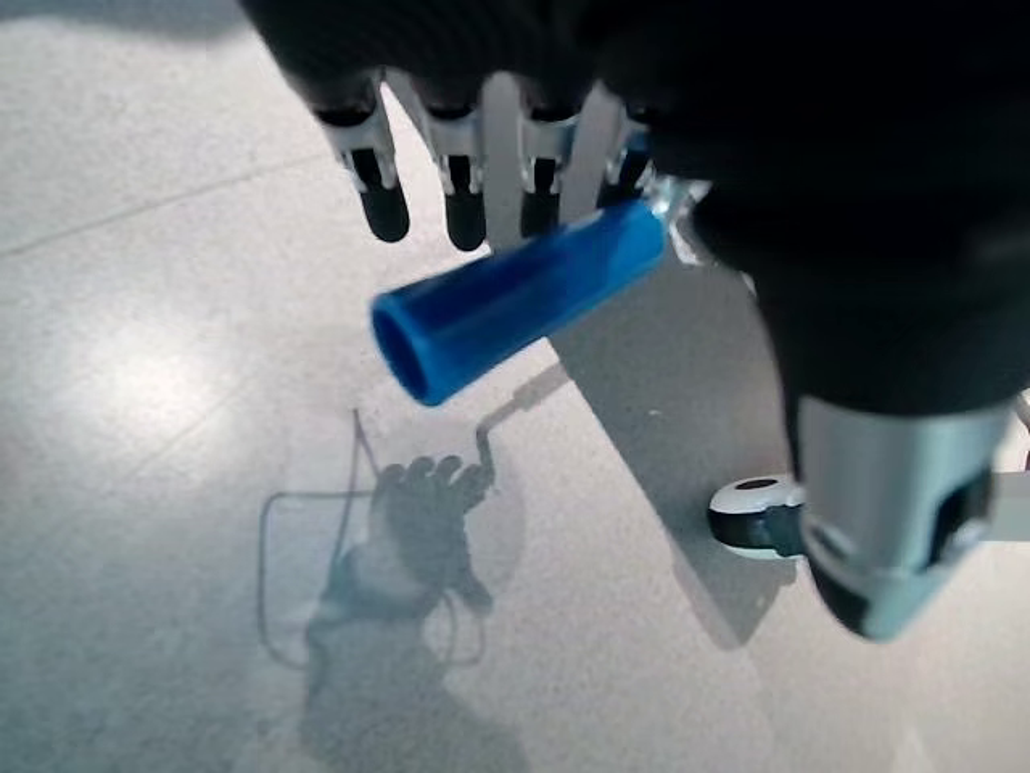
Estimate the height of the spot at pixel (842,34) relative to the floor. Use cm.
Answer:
roughly 40.6 cm
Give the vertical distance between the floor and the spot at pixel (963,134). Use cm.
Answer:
roughly 40.9 cm
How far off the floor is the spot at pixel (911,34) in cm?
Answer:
roughly 41.0 cm
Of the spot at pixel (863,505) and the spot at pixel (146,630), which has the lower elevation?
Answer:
the spot at pixel (146,630)
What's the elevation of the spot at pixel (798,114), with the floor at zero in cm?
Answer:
roughly 39.9 cm
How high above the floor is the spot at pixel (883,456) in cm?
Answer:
roughly 36.8 cm
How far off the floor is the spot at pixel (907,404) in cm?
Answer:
roughly 37.7 cm
